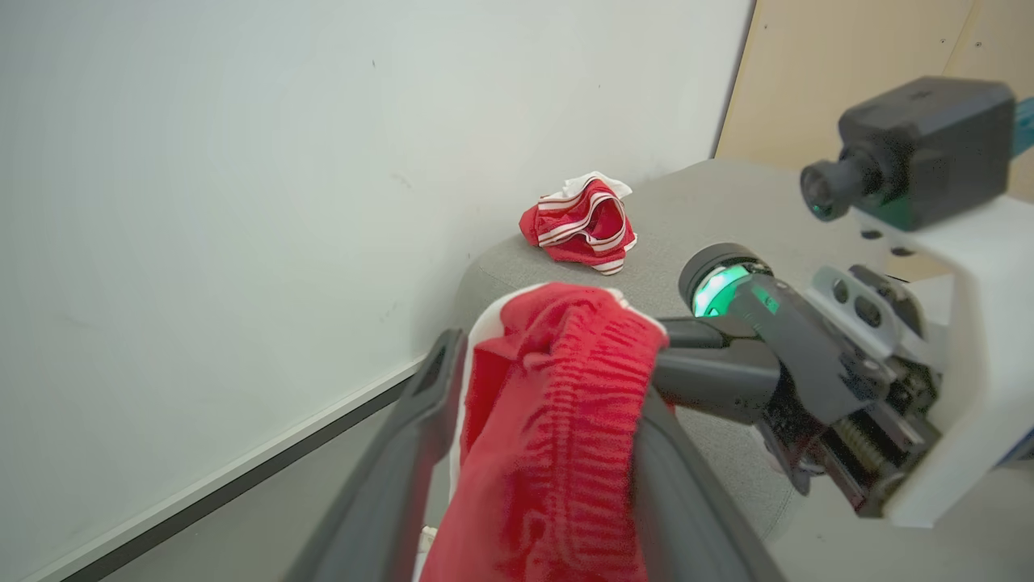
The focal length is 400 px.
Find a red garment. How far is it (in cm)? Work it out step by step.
Position in the image: (576, 223)
Edge pixels: (539, 201), (635, 240)
Apparent span = √((635 − 539)² + (240 − 201)²) = 104 px
True span ≈ 15.1 cm
Distance = focal length × true span ÷ apparent span = 400 × 15.1 ÷ 104 = 58.1 cm
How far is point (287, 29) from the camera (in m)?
0.445
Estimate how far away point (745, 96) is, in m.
1.309
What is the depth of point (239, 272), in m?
0.511
